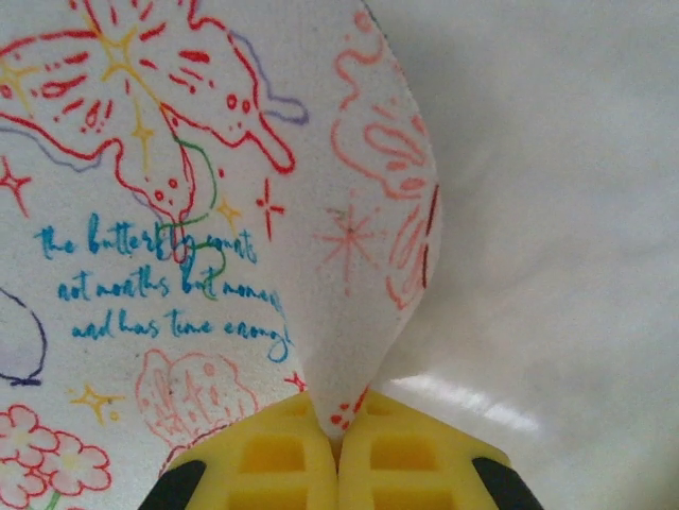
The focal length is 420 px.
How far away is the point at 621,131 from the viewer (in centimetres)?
7.7

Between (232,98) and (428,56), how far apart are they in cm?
3.6

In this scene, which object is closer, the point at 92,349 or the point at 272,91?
the point at 272,91

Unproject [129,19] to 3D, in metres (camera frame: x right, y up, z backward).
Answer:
(-0.034, 0.040, -0.070)

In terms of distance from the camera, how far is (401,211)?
6.9 cm

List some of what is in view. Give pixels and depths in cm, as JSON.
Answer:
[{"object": "white coaster", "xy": [159, 213], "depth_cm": 8.3}]

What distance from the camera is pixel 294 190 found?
0.069m

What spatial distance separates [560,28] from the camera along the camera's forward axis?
0.072m

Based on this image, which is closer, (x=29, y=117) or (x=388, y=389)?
(x=29, y=117)

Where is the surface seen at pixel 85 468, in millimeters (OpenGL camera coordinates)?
(-61, -52, -101)

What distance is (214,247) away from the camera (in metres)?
0.085

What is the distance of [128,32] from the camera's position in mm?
71

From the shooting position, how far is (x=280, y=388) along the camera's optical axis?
0.097 m

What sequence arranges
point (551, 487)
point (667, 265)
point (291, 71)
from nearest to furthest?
point (291, 71) < point (667, 265) < point (551, 487)

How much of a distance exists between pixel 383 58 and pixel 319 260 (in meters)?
0.034

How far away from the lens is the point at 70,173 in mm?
80

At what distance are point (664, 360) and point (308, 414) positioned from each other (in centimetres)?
8.2

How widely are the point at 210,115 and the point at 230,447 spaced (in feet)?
0.184
